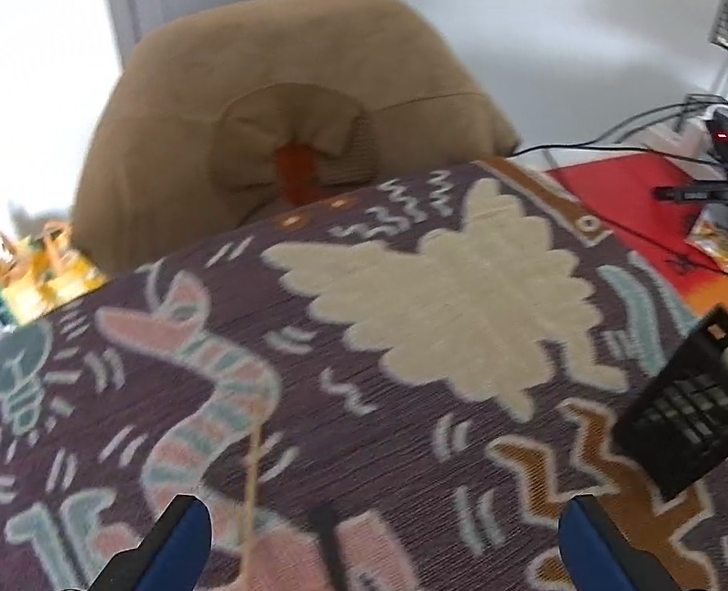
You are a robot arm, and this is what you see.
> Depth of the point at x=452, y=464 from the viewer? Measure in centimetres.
About 30.3 centimetres
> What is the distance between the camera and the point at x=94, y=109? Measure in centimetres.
About 129.6 centimetres
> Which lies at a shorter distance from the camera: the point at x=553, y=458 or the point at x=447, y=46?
The point at x=553, y=458
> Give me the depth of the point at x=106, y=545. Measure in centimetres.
About 25.6 centimetres
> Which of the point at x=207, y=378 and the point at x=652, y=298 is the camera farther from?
The point at x=652, y=298
